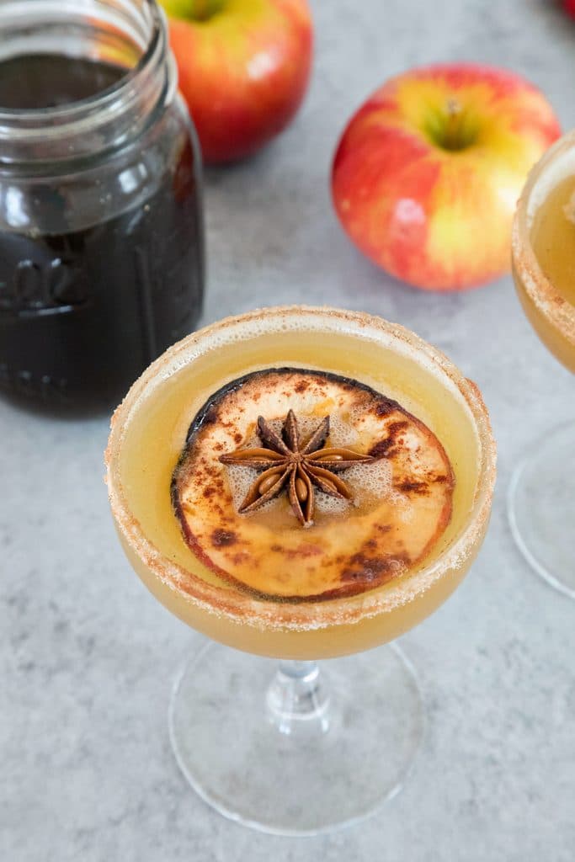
Question: Is it more than 0.26 m from the camera to the star anise pod? Yes or no?
Answer: yes

Question: Is the camera closer to the cinnamon sugar rim at (291, 609) than to the red and yellow apple at (440, 172)? Yes or no?
Answer: yes

Question: what is distance of the dried apple slice garnish to the camera
Tell me briefly.
Answer: Estimated at 0.429 m.

Question: From the camera's point of view, is the spot at (243, 57) or the spot at (289, 520) farther away? Answer in a sentence.
Answer: The more distant is the spot at (243, 57).

Question: Which sits in front relative to the camera, the spot at (221, 401) or the spot at (97, 411)? Answer in a sentence.
Answer: That would be the spot at (221, 401).

